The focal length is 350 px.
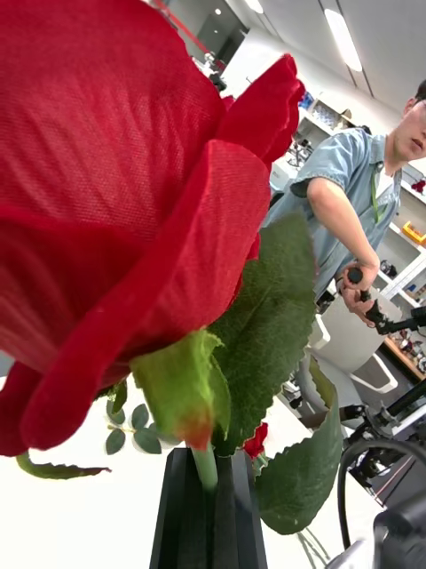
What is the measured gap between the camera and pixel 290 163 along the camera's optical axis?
6.718 ft

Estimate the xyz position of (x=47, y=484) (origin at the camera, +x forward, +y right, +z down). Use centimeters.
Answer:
(45.0, -21.4, 26.0)

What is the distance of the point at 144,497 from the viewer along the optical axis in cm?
51.6

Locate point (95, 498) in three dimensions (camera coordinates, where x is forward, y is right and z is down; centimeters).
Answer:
(47.2, -15.9, 29.3)

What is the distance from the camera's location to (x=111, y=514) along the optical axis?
0.469m

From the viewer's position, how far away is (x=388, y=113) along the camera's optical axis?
524.7cm

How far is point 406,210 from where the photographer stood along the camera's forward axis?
505.6cm

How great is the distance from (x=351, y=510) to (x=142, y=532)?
42.8 centimetres

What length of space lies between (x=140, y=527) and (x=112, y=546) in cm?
4.7

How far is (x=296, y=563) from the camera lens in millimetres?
578

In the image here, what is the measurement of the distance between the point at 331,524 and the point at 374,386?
5.401ft

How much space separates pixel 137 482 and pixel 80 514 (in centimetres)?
9.8

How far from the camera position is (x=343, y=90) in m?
5.448

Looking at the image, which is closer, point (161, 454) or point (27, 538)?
point (27, 538)

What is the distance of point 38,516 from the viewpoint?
41.8 cm

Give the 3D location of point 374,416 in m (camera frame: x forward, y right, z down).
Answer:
(1.088, 0.513, 0.415)

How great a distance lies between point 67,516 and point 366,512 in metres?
0.547

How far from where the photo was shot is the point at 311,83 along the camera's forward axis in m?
5.618

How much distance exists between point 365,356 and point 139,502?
190.7 centimetres

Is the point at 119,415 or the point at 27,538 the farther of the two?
the point at 119,415
